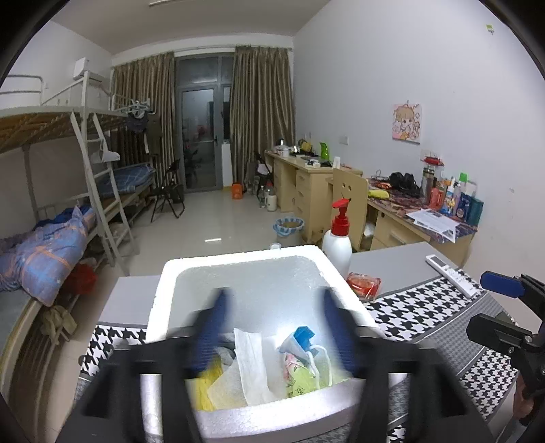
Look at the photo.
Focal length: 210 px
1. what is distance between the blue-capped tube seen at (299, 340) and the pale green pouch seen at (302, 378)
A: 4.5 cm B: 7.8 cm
A
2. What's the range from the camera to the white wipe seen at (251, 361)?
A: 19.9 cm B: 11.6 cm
A
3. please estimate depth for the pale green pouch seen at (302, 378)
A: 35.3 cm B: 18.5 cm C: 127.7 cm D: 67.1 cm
B
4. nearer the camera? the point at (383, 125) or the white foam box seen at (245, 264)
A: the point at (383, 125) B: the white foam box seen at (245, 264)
B
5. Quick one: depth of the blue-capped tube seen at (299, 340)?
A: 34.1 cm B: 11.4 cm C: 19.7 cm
C
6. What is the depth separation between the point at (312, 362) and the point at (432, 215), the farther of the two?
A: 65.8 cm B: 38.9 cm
A
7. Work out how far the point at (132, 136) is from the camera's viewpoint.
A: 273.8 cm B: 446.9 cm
A
